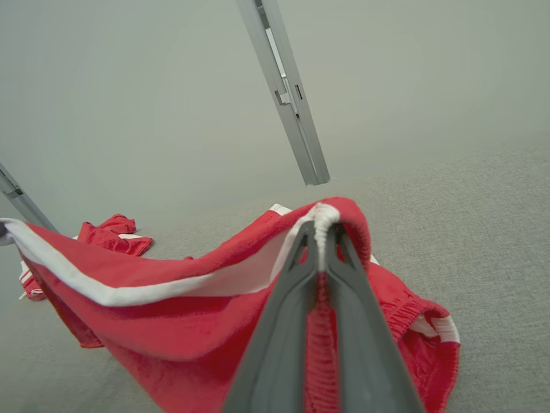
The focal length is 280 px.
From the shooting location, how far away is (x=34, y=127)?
917mm

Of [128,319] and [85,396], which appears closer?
[128,319]

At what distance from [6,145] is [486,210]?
4.297ft

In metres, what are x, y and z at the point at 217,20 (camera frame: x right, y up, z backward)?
(-0.128, 0.420, -0.650)

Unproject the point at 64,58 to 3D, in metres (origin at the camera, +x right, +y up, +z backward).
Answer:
(-0.546, 0.386, -0.779)

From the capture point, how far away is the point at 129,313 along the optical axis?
0.596ft

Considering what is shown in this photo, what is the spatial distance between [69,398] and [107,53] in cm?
76.7

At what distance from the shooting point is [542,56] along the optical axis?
0.52 metres

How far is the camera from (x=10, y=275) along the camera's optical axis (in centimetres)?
101.1

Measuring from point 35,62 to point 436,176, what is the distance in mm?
1026

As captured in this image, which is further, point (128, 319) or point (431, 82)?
point (431, 82)

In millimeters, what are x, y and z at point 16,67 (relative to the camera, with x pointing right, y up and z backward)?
(-710, 382, -825)

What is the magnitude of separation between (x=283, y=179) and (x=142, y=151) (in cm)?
42.2

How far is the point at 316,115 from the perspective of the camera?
70.5 cm

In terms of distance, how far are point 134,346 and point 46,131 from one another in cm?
100.4

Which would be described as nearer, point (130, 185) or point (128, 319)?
point (128, 319)

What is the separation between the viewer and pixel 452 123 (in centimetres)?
63.5

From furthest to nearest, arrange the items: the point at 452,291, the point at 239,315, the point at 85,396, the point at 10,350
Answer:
the point at 10,350
the point at 85,396
the point at 452,291
the point at 239,315

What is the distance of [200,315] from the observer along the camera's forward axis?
0.527 ft

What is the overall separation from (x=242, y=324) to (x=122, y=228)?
0.55 metres

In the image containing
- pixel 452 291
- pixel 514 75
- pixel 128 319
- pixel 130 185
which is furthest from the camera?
pixel 130 185

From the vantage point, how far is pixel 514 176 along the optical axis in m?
0.30

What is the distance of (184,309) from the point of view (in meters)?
0.17
